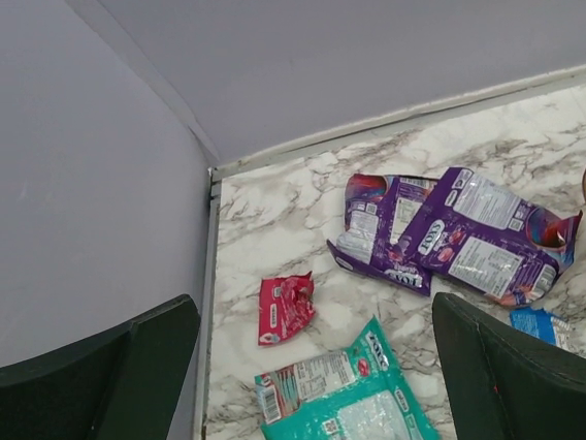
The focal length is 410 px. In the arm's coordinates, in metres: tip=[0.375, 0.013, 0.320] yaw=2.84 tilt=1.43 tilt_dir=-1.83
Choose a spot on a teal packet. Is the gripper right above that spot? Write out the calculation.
Teal packet: pixel (343, 412)
Going straight down, the gripper lands at: (404, 420)
Gap right in the image ≈ -0.056 m
Gap up in the image ≈ 0.008 m
Image right, in the arm's axes = (cos(yaw), sin(yaw)) = (cos(2.84), sin(2.84)) = (-0.955, 0.297)
Image up, in the arm's axes = (-sin(yaw), cos(yaw)) = (-0.297, -0.955)
Move = gap right * image right + gap up * image up = -0.056 * (-0.955, 0.297) + 0.008 * (-0.297, -0.955) = (0.051, -0.024) m
Target = tip + move = (0.375, 0.013) + (0.051, -0.024) = (0.426, -0.011) m
Distance to move = sqrt(0.051^2 + (-0.024)^2) = 0.056 m
Lined up (within 0.02 m)? 0.056 >= 0.02, so no
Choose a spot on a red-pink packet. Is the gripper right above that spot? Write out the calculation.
Red-pink packet: pixel (285, 297)
Going straight down, the gripper lands at: (404, 420)
Gap right in the image ≈ -0.127 m
Gap up in the image ≈ 0.142 m
Image right, in the arm's axes = (cos(yaw), sin(yaw)) = (cos(2.84), sin(2.84)) = (-0.955, 0.297)
Image up, in the arm's axes = (-sin(yaw), cos(yaw)) = (-0.297, -0.955)
Move = gap right * image right + gap up * image up = -0.127 * (-0.955, 0.297) + 0.142 * (-0.297, -0.955) = (0.079, -0.173) m
Target = tip + move = (0.375, 0.013) + (0.079, -0.173) = (0.454, -0.160) m
Distance to move = sqrt(0.079^2 + (-0.173)^2) = 0.190 m
Lined up (within 0.02 m)? 0.190 >= 0.02, so no
